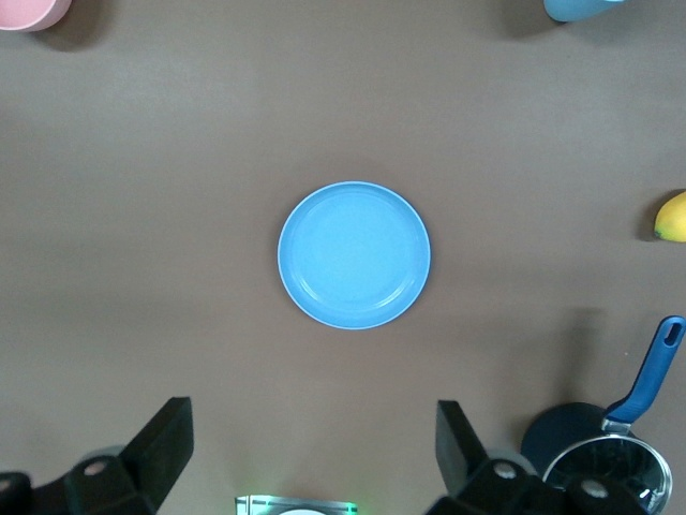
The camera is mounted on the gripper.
Question: Which is the more faraway one, the surface at (327, 16) or the surface at (133, 474)?
Answer: surface at (327, 16)

Question: What's the camera depth reading for the surface at (189, 224) (centimeters)?
Answer: 56.3

Question: Could you work out the distance between the surface at (133, 474) and the surface at (412, 222) (centimeters)?
Answer: 46.8

Question: What is the distance between the camera and the surface at (376, 234) (centimeters)?
Answer: 55.5

